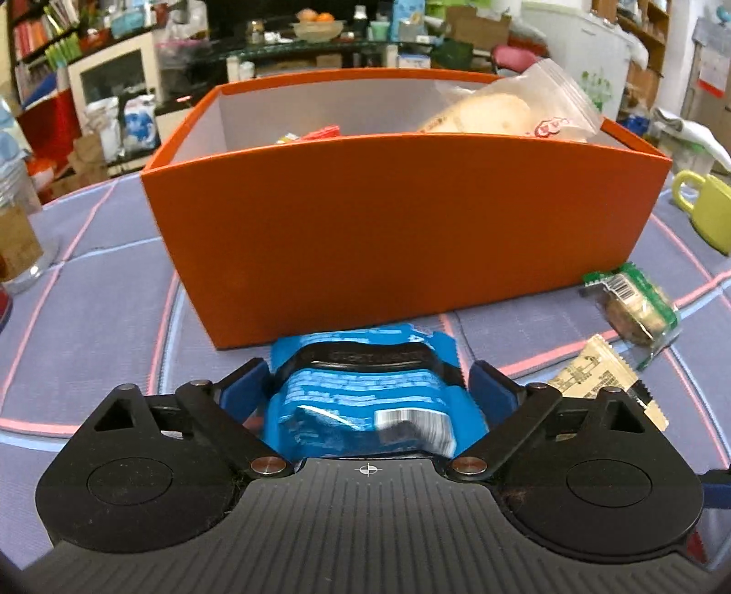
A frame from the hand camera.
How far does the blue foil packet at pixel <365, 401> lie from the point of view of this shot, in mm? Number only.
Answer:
112
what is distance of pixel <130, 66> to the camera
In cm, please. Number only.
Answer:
97.7
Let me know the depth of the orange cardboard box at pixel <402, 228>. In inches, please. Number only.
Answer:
5.4
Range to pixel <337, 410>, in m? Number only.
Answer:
0.107
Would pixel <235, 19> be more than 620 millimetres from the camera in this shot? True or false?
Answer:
true
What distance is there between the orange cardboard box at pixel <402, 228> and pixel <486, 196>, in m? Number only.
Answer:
0.038
